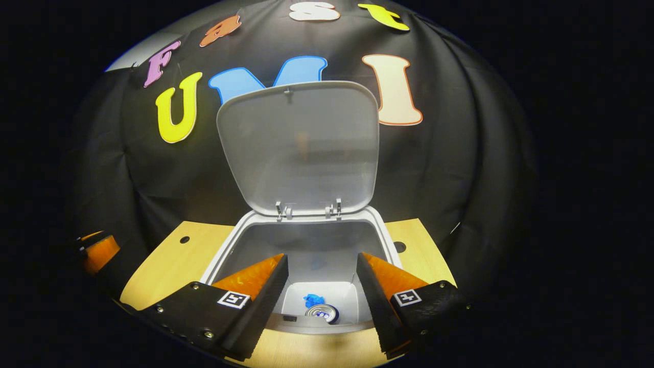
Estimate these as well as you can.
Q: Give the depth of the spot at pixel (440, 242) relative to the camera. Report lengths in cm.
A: 65.9
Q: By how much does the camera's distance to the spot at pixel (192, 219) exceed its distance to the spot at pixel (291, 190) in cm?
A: 35.6
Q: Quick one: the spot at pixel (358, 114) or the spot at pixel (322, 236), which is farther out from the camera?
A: spot at pixel (322, 236)
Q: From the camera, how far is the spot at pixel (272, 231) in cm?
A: 24.8
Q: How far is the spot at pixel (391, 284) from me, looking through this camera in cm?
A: 8.7
